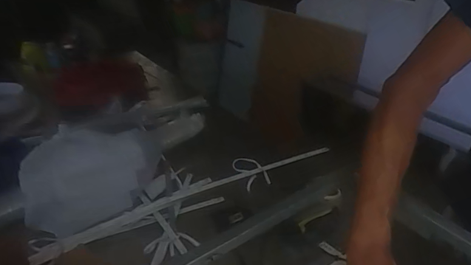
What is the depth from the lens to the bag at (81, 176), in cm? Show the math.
Edge pixels: (18, 173), (154, 173)
True size parallel to the image plane ≈ 30.5 cm
Size in the image = 154 - 18 = 136 px
Focal length ≈ 400 px
Depth = focal length · true size / size in the image = 400 · 30.5 / 136 = 89.7 cm
